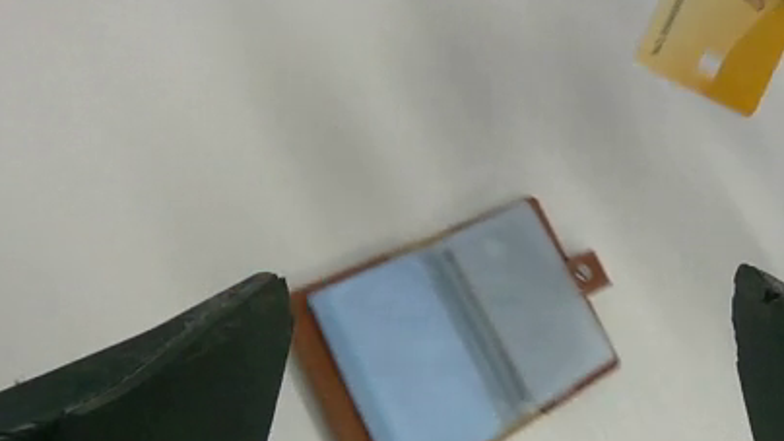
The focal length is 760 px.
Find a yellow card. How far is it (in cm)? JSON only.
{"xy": [722, 26], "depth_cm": 26.3}
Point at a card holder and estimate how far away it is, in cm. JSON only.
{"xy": [435, 346], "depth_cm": 35.3}
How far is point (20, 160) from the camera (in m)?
0.303
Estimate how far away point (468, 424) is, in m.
0.345
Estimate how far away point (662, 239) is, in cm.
46.3
